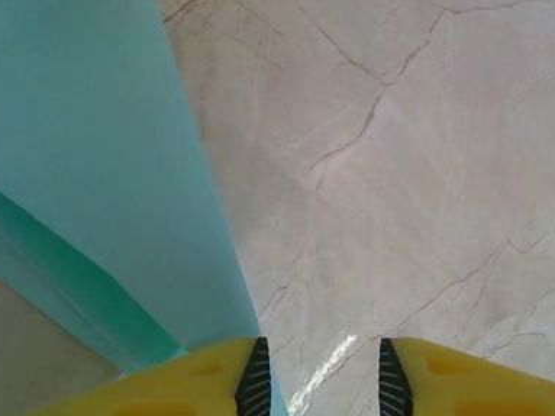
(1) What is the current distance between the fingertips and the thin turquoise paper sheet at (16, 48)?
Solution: About 0.07 m from the thin turquoise paper sheet at (16, 48).
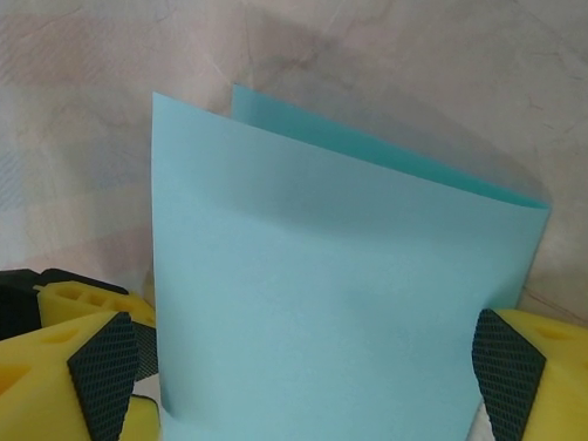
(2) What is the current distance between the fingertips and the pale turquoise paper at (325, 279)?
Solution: About 0.02 m from the pale turquoise paper at (325, 279).
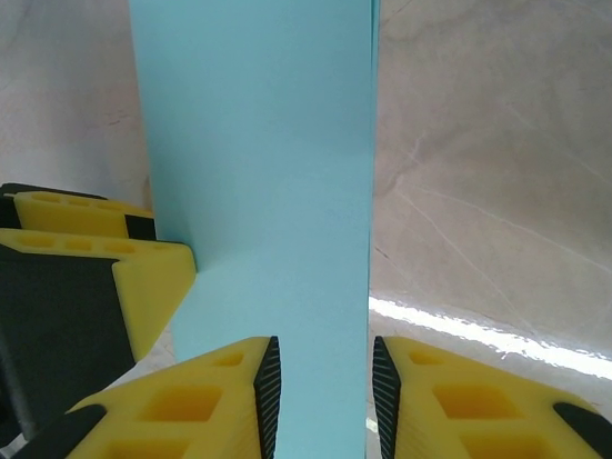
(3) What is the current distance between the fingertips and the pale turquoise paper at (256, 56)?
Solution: About 0.10 m from the pale turquoise paper at (256, 56).
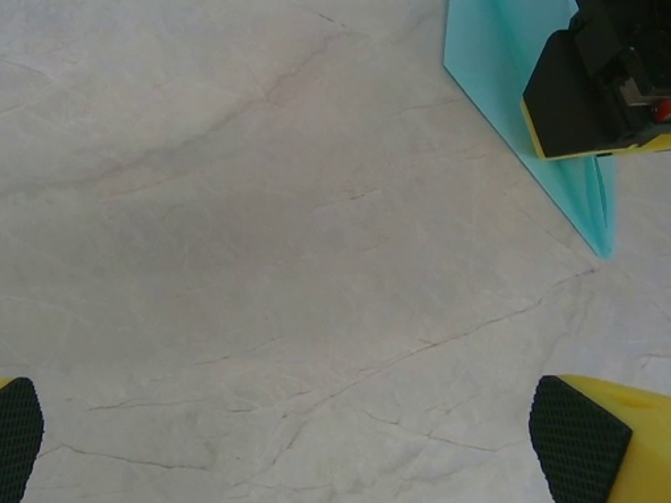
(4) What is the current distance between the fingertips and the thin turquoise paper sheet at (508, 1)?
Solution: About 0.30 m from the thin turquoise paper sheet at (508, 1).
